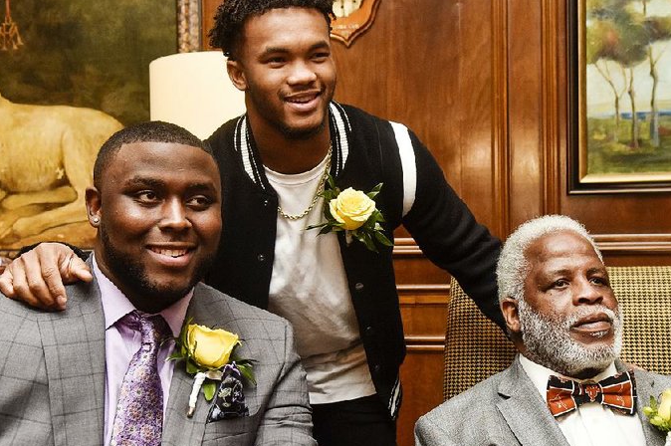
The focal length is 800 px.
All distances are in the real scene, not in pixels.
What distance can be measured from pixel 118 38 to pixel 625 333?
2.93m

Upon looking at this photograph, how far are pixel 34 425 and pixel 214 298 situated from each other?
1.97 ft

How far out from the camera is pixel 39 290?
1880mm

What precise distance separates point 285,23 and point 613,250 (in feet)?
7.09

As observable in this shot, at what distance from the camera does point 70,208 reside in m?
4.31

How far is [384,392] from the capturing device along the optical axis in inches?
104

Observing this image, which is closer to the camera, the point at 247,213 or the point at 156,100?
the point at 247,213

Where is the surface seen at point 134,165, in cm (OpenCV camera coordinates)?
(-48, -14, 193)

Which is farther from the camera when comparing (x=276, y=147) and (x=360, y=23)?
(x=360, y=23)

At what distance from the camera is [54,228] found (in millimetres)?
4320

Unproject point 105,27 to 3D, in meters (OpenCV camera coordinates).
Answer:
(-1.21, -1.03, 4.25)

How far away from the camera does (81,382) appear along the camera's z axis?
1861mm

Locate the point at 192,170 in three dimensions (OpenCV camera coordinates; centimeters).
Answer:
(-35, -13, 196)

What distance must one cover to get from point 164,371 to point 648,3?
9.60 ft

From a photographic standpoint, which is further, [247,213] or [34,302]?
[247,213]

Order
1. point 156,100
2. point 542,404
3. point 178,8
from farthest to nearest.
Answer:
1. point 178,8
2. point 156,100
3. point 542,404

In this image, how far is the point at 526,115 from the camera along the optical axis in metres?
3.87

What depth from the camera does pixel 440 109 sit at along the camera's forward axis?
13.0 ft

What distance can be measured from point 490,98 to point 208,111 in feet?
4.68

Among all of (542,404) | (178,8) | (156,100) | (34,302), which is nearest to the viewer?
(34,302)

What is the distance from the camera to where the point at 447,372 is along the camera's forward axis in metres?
2.85

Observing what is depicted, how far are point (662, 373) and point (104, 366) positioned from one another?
1821mm

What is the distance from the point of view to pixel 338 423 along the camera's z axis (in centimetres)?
266
